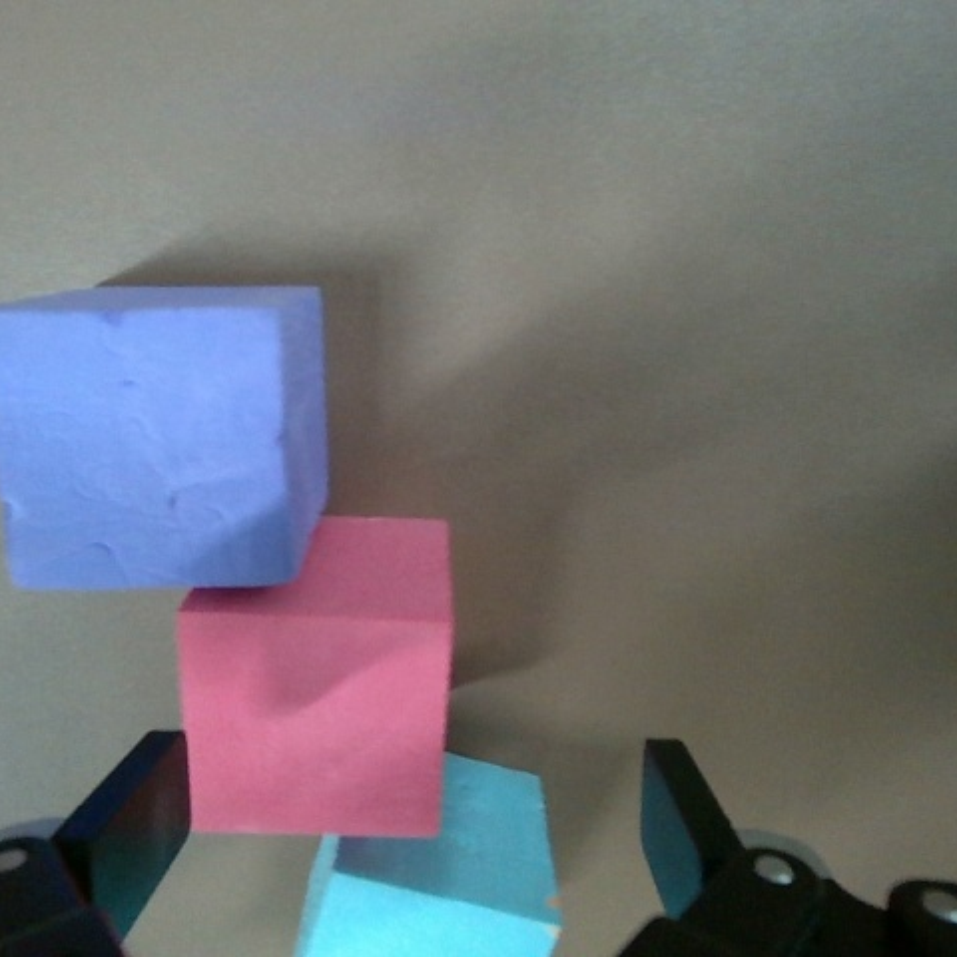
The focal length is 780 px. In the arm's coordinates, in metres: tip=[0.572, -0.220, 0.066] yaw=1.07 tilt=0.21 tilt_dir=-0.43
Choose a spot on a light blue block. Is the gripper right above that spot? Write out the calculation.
Light blue block: pixel (439, 880)
Going straight down, the gripper lands at: (418, 744)
Gap right in the image ≈ 0.004 m
Gap up in the image ≈ -0.048 m
Image right, in the arm's axes = (cos(yaw), sin(yaw)) = (cos(1.07), sin(1.07)) = (0.480, 0.877)
Image up, in the arm's axes = (-sin(yaw), cos(yaw)) = (-0.877, 0.480)
Move = gap right * image right + gap up * image up = 0.004 * (0.480, 0.877) + (-0.048) * (-0.877, 0.480) = (0.044, -0.020) m
Target = tip + move = (0.572, -0.220) + (0.044, -0.020) = (0.616, -0.240) m
Length of the move = sqrt(0.044^2 + (-0.020)^2) = 0.048 m
Lined up (within 0.02 m)? 0.048 >= 0.02, so no
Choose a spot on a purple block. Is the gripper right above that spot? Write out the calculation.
Purple block: pixel (150, 439)
Going straight down, the gripper lands at: (418, 744)
Gap right in the image ≈ -0.050 m
Gap up in the image ≈ 0.073 m
Image right, in the arm's axes = (cos(yaw), sin(yaw)) = (cos(1.07), sin(1.07)) = (0.480, 0.877)
Image up, in the arm's axes = (-sin(yaw), cos(yaw)) = (-0.877, 0.480)
Move = gap right * image right + gap up * image up = -0.050 * (0.480, 0.877) + 0.073 * (-0.877, 0.480) = (-0.088, -0.009) m
Target = tip + move = (0.572, -0.220) + (-0.088, -0.009) = (0.484, -0.229) m
Length of the move = sqrt((-0.088)^2 + (-0.009)^2) = 0.088 m
Lined up (within 0.02 m)? 0.088 >= 0.02, so no
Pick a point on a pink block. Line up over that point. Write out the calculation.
Pink block: pixel (318, 676)
Going straight down, the gripper lands at: (418, 744)
Gap right in the image ≈ -0.020 m
Gap up in the image ≈ 0.018 m
Image right, in the arm's axes = (cos(yaw), sin(yaw)) = (cos(1.07), sin(1.07)) = (0.480, 0.877)
Image up, in the arm's axes = (-sin(yaw), cos(yaw)) = (-0.877, 0.480)
Move = gap right * image right + gap up * image up = -0.020 * (0.480, 0.877) + 0.018 * (-0.877, 0.480) = (-0.025, -0.009) m
Target = tip + move = (0.572, -0.220) + (-0.025, -0.009) = (0.547, -0.229) m
Length of the move = sqrt((-0.025)^2 + (-0.009)^2) = 0.027 m
Already lined up (within 0.02 m)? 0.027 >= 0.02, so no
